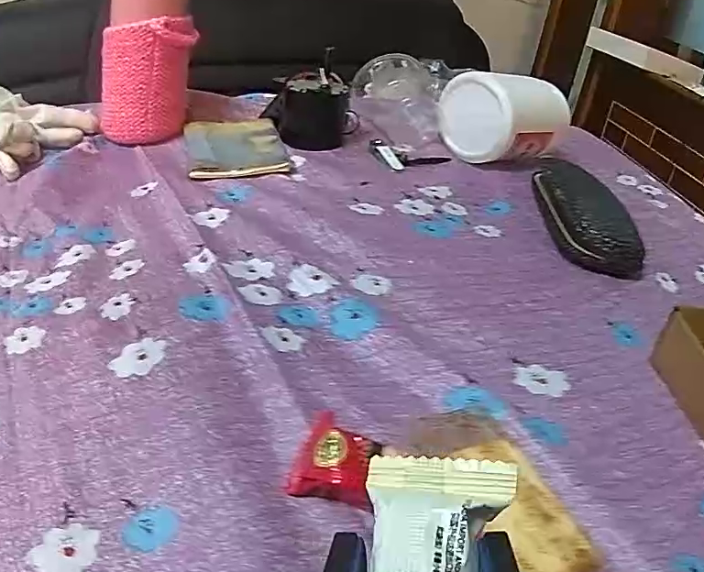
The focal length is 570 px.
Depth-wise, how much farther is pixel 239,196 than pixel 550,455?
Looks like 17.2 cm.
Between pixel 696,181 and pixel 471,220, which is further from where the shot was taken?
Pixel 696,181, it's more distant.
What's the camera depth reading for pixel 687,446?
The camera is 23.4 cm from pixel 687,446.
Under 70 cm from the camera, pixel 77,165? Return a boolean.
True
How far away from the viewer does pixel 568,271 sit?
Somewhere near 35.6 cm.
